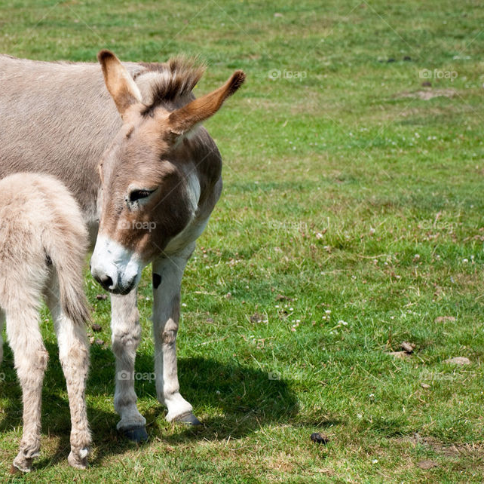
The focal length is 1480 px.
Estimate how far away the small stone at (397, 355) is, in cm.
1202.3
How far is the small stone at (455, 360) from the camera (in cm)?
1171.1
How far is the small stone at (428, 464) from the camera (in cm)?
890.6
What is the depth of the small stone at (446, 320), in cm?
1313.3
